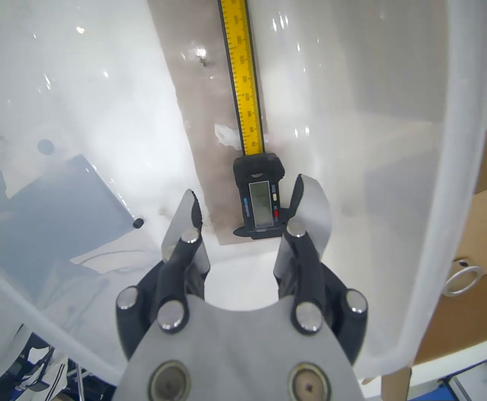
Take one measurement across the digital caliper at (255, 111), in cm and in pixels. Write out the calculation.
Actual size ≈ 13.0 cm
Endpoints: (251, 35), (263, 237)
Size in pixels = √((263 − 251)² + (237 − 35)²) = 202 px
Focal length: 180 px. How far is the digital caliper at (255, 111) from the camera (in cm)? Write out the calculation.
Distance = focal length × actual size ÷ size in pixels = 180 × 13.0 ÷ 202 = 11.6 cm
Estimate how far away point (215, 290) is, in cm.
21.2
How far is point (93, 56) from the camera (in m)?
0.110
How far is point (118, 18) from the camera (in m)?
0.101
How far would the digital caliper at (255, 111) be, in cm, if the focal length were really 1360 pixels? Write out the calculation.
Distance = focal length × actual size ÷ size in pixels = 1360 × 13.0 ÷ 202 = 87.5 cm
